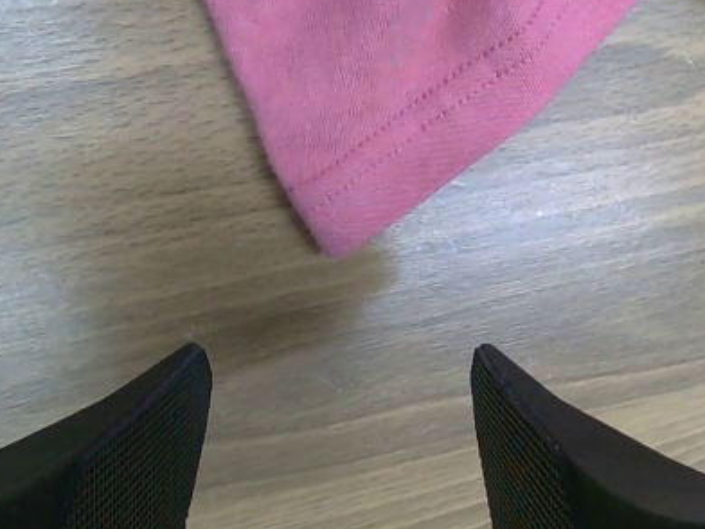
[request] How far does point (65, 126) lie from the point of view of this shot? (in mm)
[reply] 147
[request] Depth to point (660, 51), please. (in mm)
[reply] 173
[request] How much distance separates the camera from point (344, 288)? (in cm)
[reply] 17.4
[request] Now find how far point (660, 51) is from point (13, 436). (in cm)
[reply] 18.2
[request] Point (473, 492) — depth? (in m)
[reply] 0.205
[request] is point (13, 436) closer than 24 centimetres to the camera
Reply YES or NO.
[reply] YES.
